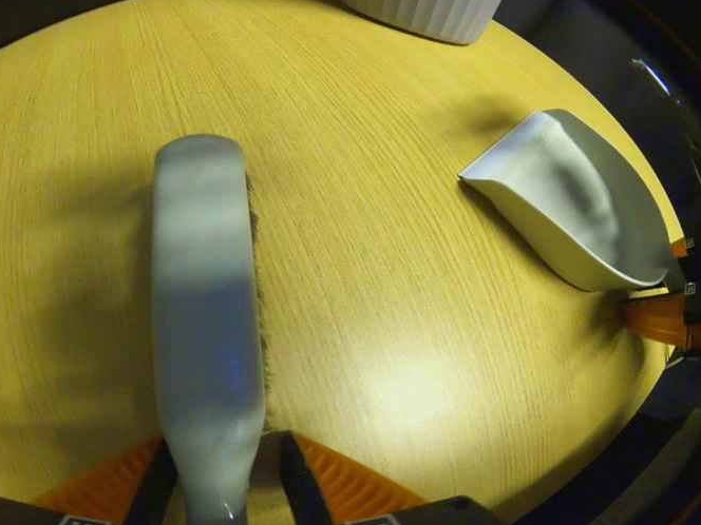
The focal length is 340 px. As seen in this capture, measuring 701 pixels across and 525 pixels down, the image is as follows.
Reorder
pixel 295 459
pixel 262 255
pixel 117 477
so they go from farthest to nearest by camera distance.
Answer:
pixel 262 255
pixel 295 459
pixel 117 477

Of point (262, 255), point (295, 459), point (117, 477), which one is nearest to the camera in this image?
point (117, 477)

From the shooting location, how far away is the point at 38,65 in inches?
5.47

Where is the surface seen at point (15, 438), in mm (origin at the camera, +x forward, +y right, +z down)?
(78, -148, 97)

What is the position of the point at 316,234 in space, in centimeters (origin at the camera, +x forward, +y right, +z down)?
(15.5, -1.5, -1.4)

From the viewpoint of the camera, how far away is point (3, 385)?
0.276 feet

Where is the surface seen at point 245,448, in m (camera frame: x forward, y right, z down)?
(0.084, -0.027, 0.063)

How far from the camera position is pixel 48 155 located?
0.12 meters

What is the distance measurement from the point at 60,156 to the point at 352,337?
0.19 m

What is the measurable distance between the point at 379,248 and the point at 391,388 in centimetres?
7.3

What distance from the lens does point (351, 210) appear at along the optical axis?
0.540 ft

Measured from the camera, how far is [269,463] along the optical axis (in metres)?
0.12

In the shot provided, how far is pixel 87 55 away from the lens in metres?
0.15

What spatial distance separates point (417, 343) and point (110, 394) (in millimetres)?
142

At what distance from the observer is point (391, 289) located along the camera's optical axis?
15.8 cm

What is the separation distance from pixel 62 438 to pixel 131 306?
8.1 cm

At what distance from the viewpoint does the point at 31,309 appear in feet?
0.33

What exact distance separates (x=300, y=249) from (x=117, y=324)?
0.294 feet

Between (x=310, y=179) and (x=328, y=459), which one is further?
(x=310, y=179)

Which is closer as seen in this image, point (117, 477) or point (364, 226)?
point (117, 477)

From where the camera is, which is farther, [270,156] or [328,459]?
[270,156]

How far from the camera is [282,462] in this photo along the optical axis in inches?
4.29

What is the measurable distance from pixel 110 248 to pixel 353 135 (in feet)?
0.48
